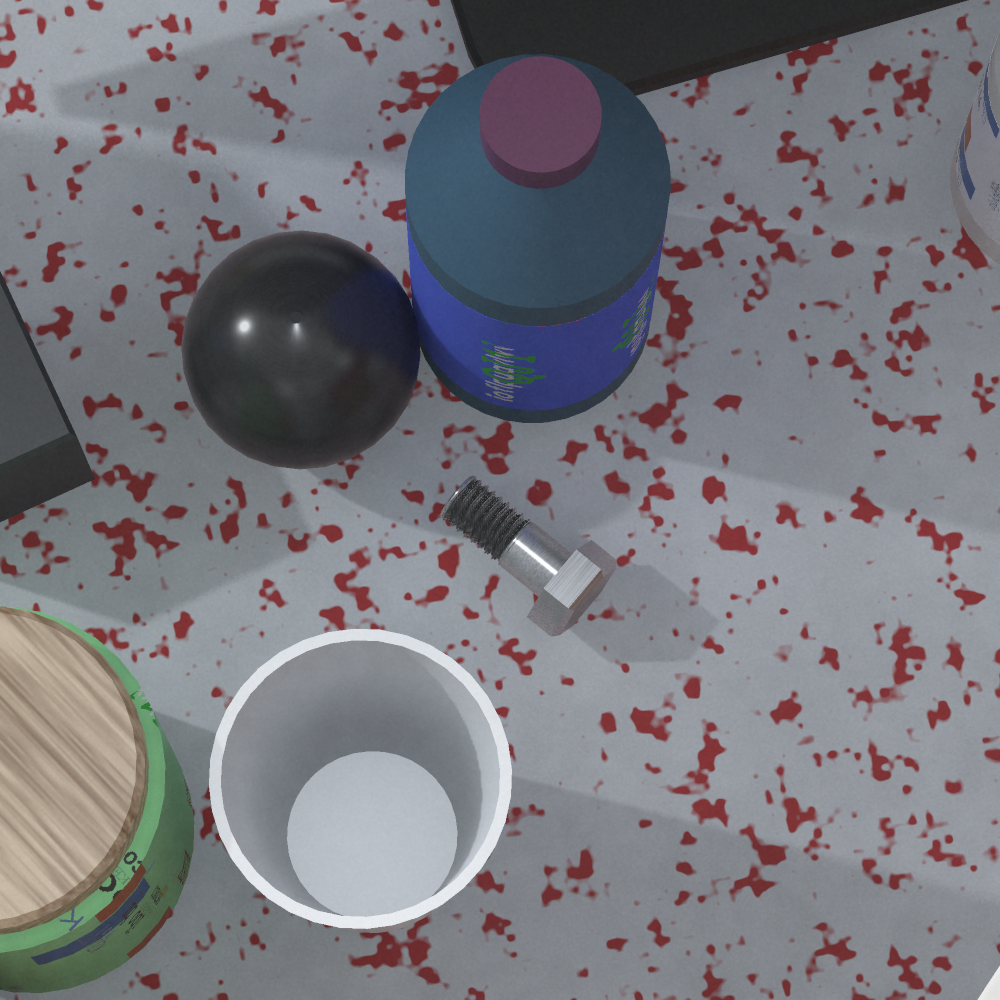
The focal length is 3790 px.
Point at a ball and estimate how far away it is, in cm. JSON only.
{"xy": [301, 350], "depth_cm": 102.7}
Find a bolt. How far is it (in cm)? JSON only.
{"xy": [531, 556], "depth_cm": 106.1}
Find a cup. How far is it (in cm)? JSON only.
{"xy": [360, 779], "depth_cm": 106.3}
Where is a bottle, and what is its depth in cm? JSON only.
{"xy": [535, 235], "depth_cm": 95.7}
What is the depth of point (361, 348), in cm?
103.3
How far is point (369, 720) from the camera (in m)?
1.035
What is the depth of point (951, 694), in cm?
107.3
